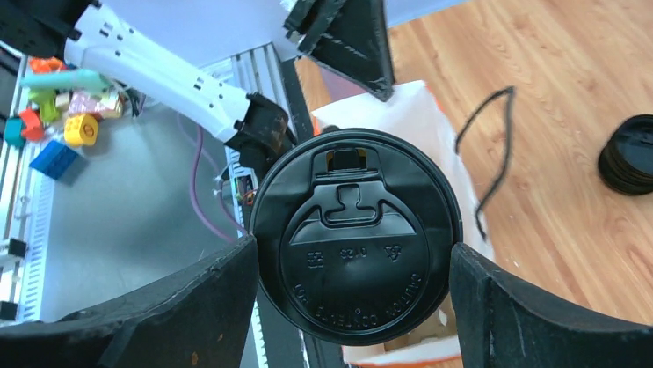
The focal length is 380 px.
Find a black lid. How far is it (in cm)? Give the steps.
Location: (358, 231)
Edges: (333, 132), (382, 342)
Size in the image = sqrt((382 - 333)**2 + (342 - 132)**2) = 216 px
Physical size ~ 8.4 cm
Depth = focal length * physical size / size in the image = 380 * 8.4 / 216 = 14.8 cm
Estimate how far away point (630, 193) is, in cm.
51.7
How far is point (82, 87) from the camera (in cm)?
75.1
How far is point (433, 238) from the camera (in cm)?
14.4
